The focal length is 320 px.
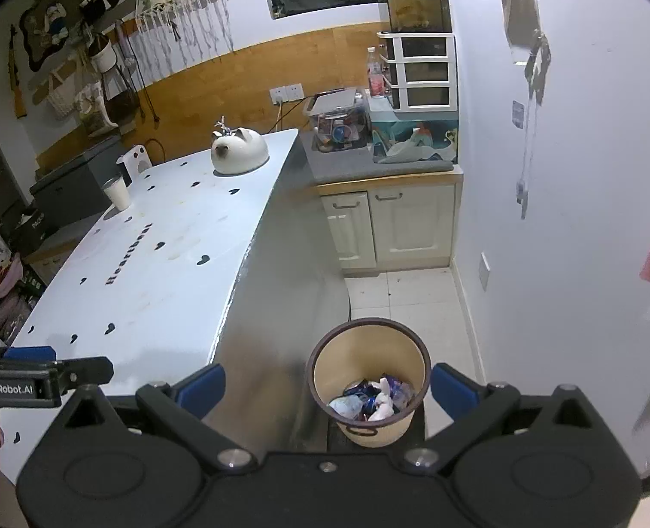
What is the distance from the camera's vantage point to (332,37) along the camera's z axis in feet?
4.150

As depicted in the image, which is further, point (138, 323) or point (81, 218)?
point (81, 218)

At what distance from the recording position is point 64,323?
52.3cm

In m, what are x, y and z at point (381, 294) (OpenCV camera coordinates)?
(0.251, 0.132, 1.397)

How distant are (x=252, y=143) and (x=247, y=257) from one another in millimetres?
404

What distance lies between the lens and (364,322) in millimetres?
681

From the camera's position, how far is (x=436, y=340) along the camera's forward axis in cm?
116.8

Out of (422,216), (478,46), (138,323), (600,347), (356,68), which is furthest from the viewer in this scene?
(356,68)

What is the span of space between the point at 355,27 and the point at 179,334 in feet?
4.966

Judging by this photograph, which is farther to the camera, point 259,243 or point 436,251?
point 436,251

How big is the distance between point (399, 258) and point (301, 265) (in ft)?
2.333

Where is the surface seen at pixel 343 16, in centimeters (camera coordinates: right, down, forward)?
(8.1, -119.6, 119.4)

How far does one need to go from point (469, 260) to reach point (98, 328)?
1.157m

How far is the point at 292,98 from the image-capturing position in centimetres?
149.3

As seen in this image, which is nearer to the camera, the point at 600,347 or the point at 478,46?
the point at 600,347

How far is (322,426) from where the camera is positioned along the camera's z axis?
76.8 cm

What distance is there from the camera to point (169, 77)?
1.402 meters

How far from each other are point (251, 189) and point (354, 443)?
0.684 metres

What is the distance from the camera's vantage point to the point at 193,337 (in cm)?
42.6

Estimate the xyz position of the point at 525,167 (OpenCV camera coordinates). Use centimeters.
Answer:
(42.2, -21.2, 56.1)

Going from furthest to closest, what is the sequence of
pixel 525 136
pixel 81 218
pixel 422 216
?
pixel 81 218 → pixel 422 216 → pixel 525 136

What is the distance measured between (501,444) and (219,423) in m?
0.401

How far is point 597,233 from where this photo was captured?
1.114 feet
